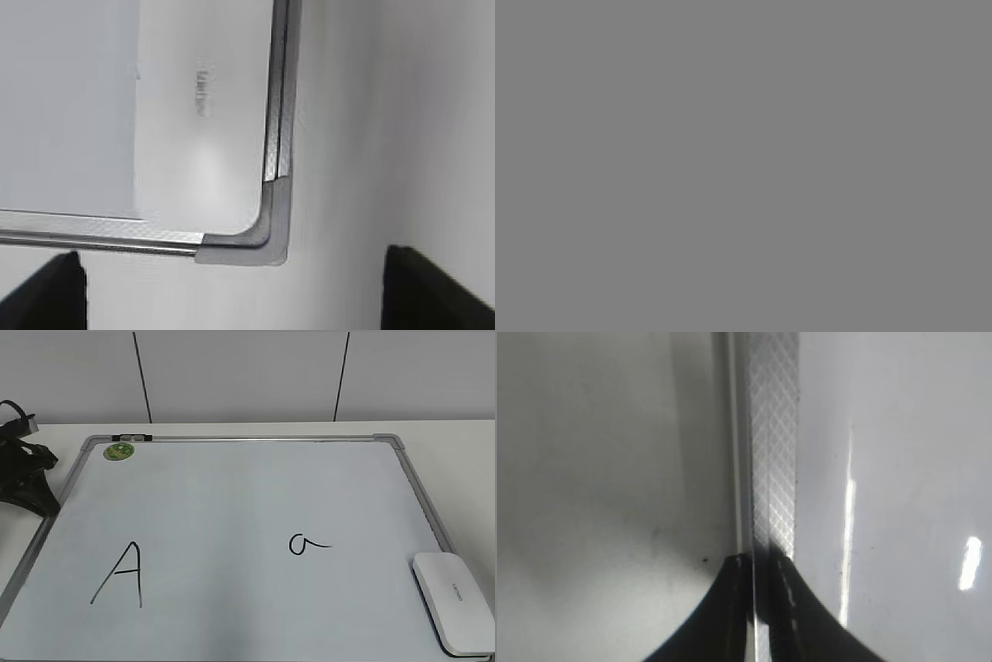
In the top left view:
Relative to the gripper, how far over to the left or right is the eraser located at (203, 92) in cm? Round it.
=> 1cm left
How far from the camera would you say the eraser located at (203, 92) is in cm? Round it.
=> 28cm
